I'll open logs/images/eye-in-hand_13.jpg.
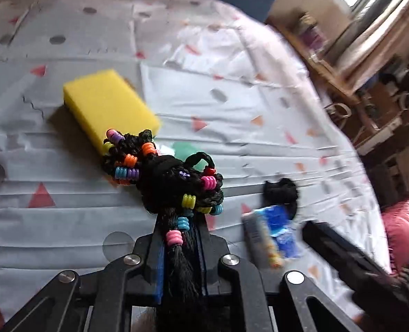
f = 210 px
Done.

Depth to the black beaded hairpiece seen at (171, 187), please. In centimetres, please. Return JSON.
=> {"result_cm": 10.8}
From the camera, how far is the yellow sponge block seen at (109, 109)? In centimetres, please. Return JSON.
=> {"result_cm": 19.2}
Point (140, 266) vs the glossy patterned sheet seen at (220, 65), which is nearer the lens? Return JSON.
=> {"result": "point (140, 266)"}
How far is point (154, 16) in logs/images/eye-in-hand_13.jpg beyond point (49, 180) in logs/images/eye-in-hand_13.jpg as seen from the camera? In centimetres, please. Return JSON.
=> {"result_cm": 24.7}
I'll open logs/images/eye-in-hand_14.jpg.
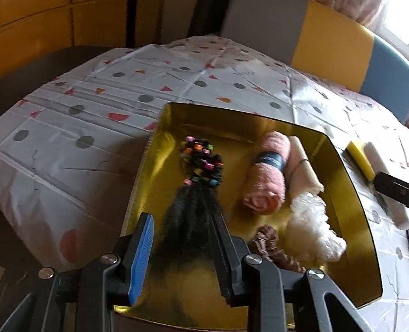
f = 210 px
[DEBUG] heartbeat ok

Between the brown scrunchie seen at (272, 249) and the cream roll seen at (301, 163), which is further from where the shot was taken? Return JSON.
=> {"result": "cream roll"}
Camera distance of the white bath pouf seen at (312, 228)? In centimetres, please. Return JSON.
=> {"result_cm": 20.1}
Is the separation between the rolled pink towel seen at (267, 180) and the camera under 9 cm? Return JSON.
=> {"result": false}
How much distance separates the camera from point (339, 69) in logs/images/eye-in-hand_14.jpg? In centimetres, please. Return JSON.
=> {"result_cm": 79.5}
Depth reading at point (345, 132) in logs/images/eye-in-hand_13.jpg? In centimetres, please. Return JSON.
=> {"result_cm": 168.3}
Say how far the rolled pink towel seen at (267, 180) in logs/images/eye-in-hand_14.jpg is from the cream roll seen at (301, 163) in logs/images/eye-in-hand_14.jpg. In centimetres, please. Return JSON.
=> {"result_cm": 7.1}
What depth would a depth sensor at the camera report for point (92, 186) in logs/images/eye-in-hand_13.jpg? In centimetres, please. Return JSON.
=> {"result_cm": 17.8}
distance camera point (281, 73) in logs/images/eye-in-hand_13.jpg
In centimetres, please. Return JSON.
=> {"result_cm": 44.9}
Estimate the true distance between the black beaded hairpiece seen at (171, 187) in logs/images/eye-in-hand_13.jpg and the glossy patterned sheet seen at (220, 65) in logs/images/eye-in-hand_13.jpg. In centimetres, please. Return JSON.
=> {"result_cm": 35.2}
